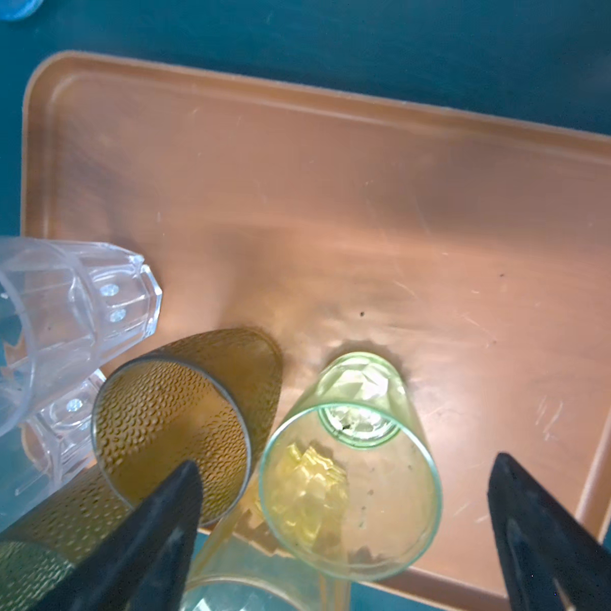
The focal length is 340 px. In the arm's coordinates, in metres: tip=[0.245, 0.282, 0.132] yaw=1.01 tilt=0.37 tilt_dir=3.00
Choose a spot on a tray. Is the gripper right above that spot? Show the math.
Tray: at (492, 247)
Where the gripper would land: (363, 343)
Error right in the picture ≈ 0.071 m
Error up in the picture ≈ 0.055 m
Picture right, in the arm's axes = (cos(yaw), sin(yaw)) = (cos(1.01), sin(1.01)) = (0.532, 0.847)
Picture up, in the arm's axes = (-sin(yaw), cos(yaw)) = (-0.847, 0.532)
Move = error right * picture right + error up * picture up = 0.071 * (0.532, 0.847) + 0.055 * (-0.847, 0.532) = (-0.009, 0.089) m
Target = tip + move = (0.245, 0.282) + (-0.009, 0.089) = (0.236, 0.371) m
Distance to move = sqrt((-0.009)^2 + 0.089^2) = 0.089 m
Lined up (within 0.02 m)? 0.089 >= 0.02, so no
